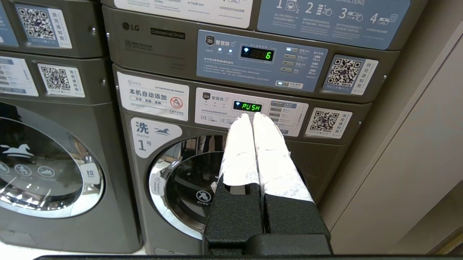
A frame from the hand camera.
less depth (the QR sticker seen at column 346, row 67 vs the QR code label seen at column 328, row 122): the QR sticker
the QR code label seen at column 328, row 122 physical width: 10.4 centimetres
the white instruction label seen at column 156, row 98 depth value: 60.3 centimetres
